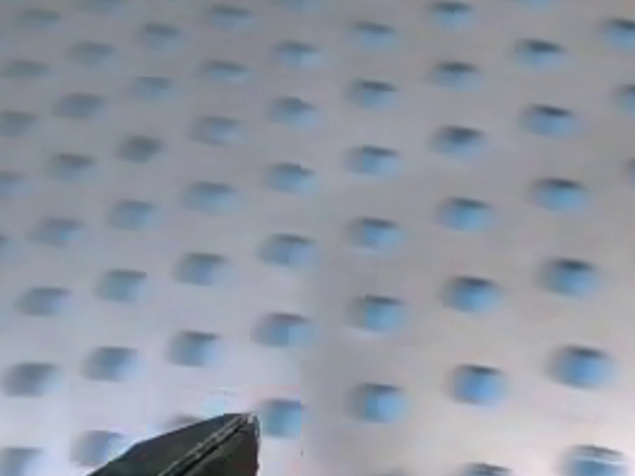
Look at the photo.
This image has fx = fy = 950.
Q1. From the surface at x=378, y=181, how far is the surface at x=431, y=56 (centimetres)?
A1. 2.8 cm.

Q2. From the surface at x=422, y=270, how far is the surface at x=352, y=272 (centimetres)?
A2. 1.2 cm.

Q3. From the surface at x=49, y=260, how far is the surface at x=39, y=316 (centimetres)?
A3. 1.2 cm.

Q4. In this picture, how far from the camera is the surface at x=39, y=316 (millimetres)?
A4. 176 mm.

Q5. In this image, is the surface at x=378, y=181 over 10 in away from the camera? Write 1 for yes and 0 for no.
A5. 0

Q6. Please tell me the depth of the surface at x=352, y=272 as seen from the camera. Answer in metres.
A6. 0.156 m.

